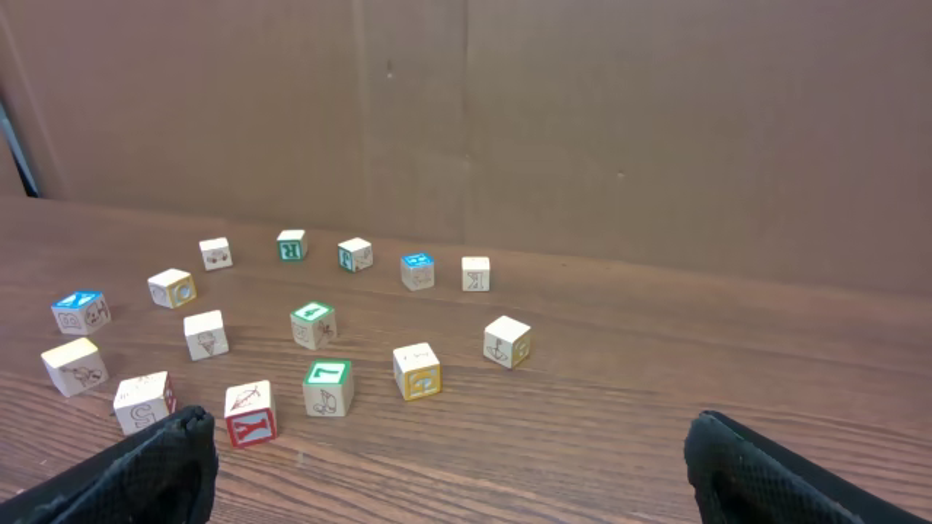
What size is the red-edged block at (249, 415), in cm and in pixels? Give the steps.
Actual size ~ 4.1 cm
Edge pixels: (244, 384), (255, 443)
Size in pixels = sqrt((255 - 244)**2 + (443 - 384)**2) = 60 px
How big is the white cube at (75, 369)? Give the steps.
Actual size ~ 4.0 cm
Edge pixels: (65, 344), (85, 390)
Size in pixels = sqrt((85 - 65)**2 + (390 - 344)**2) = 50 px
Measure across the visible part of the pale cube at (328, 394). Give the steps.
Actual size ~ 4.0 cm
Edge pixels: (328, 360), (328, 415)
Size in pixels = 415 - 360 = 55 px
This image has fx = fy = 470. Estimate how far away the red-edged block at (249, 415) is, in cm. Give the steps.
Depth = focal length * actual size / size in pixels = 470 * 4.1 / 60 = 32.1 cm
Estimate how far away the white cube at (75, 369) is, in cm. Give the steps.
Depth = focal length * actual size / size in pixels = 470 * 4.0 / 50 = 37.6 cm
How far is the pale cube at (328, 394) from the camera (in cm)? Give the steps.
Depth = focal length * actual size / size in pixels = 470 * 4.0 / 55 = 34.2 cm
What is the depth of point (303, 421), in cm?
34.9
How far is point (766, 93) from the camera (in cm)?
48.3
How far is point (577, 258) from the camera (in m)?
0.609
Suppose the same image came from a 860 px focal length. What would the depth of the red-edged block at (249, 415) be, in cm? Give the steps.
Depth = focal length * actual size / size in pixels = 860 * 4.1 / 60 = 58.8 cm
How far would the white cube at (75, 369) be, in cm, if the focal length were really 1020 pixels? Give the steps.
Depth = focal length * actual size / size in pixels = 1020 * 4.0 / 50 = 81.6 cm
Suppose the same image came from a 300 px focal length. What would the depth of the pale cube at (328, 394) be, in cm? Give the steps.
Depth = focal length * actual size / size in pixels = 300 * 4.0 / 55 = 21.8 cm
